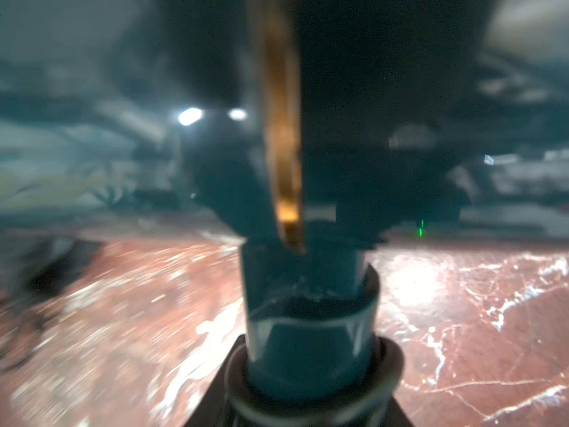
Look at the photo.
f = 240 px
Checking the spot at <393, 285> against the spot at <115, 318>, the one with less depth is the spot at <393, 285>.
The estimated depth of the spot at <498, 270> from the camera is 12 centimeters.
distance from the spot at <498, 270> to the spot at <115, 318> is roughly 25 centimeters
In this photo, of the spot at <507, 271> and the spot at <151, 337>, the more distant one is the spot at <151, 337>.
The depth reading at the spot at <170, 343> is 18 centimeters.
